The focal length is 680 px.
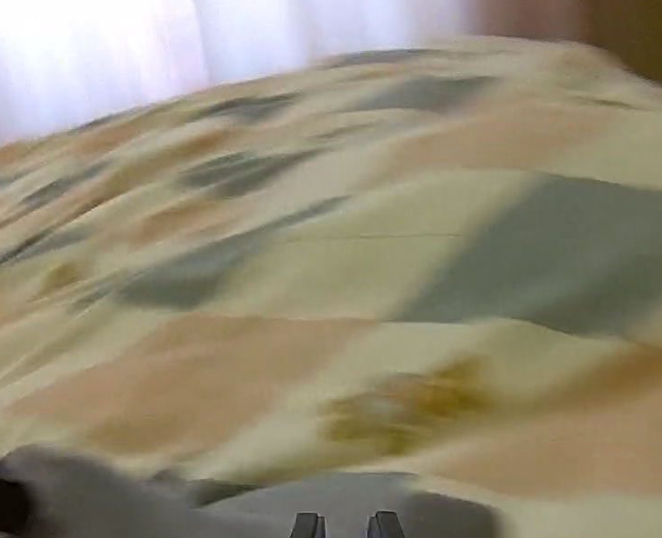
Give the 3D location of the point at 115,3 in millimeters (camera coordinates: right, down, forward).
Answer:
(-541, -696, 1592)

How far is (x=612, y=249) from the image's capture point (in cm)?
35.8

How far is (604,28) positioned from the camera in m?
1.644

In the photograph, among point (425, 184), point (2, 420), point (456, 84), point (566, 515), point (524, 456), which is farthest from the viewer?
point (456, 84)

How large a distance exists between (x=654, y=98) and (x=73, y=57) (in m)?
1.492

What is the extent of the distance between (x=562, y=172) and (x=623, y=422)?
0.189 meters

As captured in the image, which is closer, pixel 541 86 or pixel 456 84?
pixel 541 86

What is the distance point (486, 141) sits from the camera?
1.534ft

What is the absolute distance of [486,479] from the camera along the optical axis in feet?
0.855

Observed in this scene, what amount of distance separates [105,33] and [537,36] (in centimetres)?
112.0

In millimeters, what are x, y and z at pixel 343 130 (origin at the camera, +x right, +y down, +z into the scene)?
(14, -167, 805)

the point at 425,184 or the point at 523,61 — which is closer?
the point at 425,184

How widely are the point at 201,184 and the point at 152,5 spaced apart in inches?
43.77

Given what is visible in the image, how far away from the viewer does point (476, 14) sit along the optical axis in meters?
1.696

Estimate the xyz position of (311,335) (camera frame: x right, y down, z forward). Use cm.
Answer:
(-1.1, 3.8, 38.6)

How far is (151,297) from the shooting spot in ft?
1.525

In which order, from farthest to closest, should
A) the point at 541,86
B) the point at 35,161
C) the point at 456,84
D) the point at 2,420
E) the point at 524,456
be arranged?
the point at 35,161 → the point at 456,84 → the point at 541,86 → the point at 2,420 → the point at 524,456

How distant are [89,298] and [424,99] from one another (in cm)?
51.1

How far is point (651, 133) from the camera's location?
1.423ft

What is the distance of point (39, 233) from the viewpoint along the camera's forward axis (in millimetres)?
660

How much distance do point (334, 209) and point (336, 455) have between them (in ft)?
0.700

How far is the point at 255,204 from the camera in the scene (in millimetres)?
598

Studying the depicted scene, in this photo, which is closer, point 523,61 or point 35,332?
point 35,332
